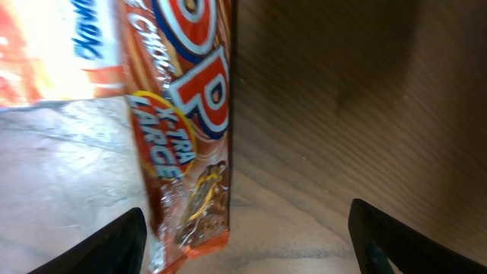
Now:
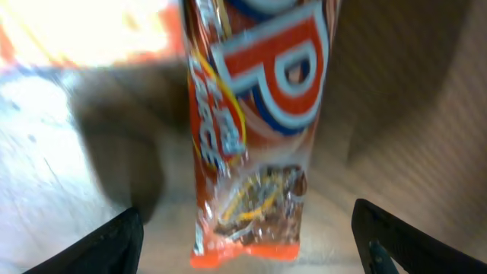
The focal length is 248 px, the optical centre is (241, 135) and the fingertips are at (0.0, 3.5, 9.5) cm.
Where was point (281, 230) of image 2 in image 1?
[217, 220]
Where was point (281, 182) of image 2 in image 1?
[216, 176]
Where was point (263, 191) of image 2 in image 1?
[206, 187]
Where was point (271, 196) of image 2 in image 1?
[210, 191]
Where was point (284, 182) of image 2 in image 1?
[218, 175]
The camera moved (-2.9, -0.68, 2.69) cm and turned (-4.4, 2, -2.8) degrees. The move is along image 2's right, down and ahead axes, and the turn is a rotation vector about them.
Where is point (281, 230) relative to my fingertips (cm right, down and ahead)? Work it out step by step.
Same point in image 1: (217, 220)
Lens distortion: small
Without the rotation = (217, 220) rotated by (4.4, -2, 2.8) degrees = (205, 198)
Parallax in x = 205 − 281 = -76 px
Pixels from centre = 205 − 241 = -36 px
Depth = (focal length × move right − pixels from centre × move ahead) / parallax = (248 × (-2.9) − (-36) × 2.69) / (-76) = (-719.2 − (-96.84)) / (-76) = -622.36 / (-76) = 8.2 cm
Right of the camera = (x − centre x) × depth / focal length = (281 − 241) × 8.2 / 248 = 1.3 cm
Down from the camera = (y − centre y) × depth / focal length = (230 − 135) × 8.2 / 248 = 3.1 cm
Offset = (right, down, depth) − fingertips = (1.3, 3.1, 8.2) − (0.0, 3.5, 9.5) = (1.3, -0.4, -1.3) cm
Would closing now pinch that exact spot? yes
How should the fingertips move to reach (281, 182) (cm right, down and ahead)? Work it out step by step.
Same point in image 1: (216, 176)
Lens distortion: small
Without the rotation = (216, 176) rotated by (4.4, -2, 2.8) degrees = (206, 155)
Parallax in x = 206 − 281 = -75 px
Pixels from centre = 206 − 241 = -35 px
Depth = (focal length × move right − pixels from centre × move ahead) / parallax = (248 × (-2.9) − (-35) × 2.69) / (-75) = (-719.2 − (-94.15)) / (-75) = -625.05 / (-75) = 8.3 cm
Right of the camera = (x − centre x) × depth / focal length = (281 − 241) × 8.3 / 248 = 1.3 cm
Down from the camera = (y − centre y) × depth / focal length = (182 − 135) × 8.3 / 248 = 1.6 cm
Offset = (right, down, depth) − fingertips = (1.3, 1.6, 8.3) − (0.0, 3.5, 9.5) = (1.3, -1.9, -1.2) cm
Would closing now pinch that exact spot? no
